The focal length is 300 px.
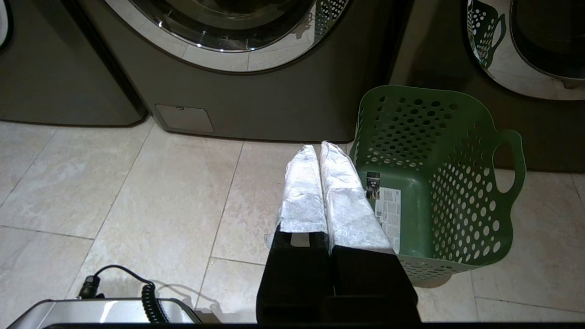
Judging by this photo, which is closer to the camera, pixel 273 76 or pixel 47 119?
pixel 273 76

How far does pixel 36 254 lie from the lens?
808 mm

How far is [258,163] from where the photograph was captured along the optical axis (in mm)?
944

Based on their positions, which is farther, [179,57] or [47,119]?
[47,119]

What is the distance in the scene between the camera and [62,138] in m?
1.027

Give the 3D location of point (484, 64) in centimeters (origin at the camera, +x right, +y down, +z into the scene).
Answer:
(40.0, -20.8, 60.6)

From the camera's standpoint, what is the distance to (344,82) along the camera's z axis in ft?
2.427

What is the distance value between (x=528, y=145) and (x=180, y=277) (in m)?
1.004

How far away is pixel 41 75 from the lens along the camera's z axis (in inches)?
33.09

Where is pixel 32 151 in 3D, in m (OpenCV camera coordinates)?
(-0.887, -0.047, 0.997)

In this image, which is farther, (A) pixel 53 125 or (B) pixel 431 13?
(A) pixel 53 125

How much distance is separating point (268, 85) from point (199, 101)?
0.223 meters

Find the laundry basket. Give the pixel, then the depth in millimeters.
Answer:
(461, 201), 680 millimeters

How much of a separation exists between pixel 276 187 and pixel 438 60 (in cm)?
53.9

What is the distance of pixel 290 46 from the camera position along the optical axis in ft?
2.158

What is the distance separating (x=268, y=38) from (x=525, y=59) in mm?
528

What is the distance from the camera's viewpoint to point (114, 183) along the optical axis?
3.026 feet

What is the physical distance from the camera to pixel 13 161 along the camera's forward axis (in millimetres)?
977
